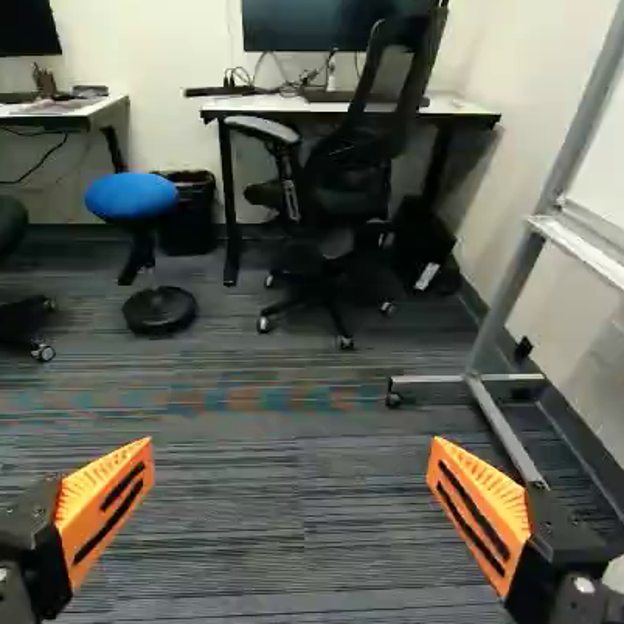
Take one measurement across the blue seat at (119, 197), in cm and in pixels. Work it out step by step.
Actual size: about 30.6 cm
Endpoints: (86, 197), (177, 197)
Size in the image = 177 - 86 = 91 px
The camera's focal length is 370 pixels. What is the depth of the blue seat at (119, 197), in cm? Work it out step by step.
Depth = focal length * actual size / size in the image = 370 * 30.6 / 91 = 124.4 cm
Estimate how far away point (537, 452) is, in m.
1.189
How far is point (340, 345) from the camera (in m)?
1.558
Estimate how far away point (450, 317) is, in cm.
176.7
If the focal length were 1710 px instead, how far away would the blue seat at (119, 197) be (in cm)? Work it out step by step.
Depth = focal length * actual size / size in the image = 1710 * 30.6 / 91 = 575.0 cm
